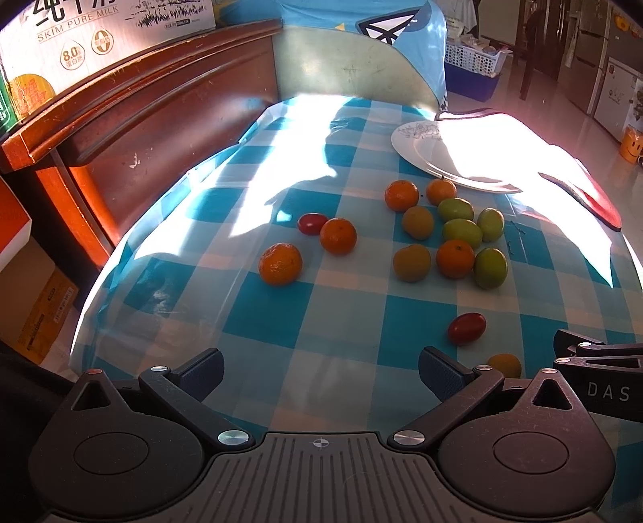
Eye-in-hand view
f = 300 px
Please compute the straight-line distance between point [528, 183] and the table at [306, 322]. Use cm. Answer in a sentence.
Point [528, 183] and the table at [306, 322] are 33.6 cm apart.
Where in the image can you see a red cherry tomato?
[466, 329]
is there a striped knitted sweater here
no
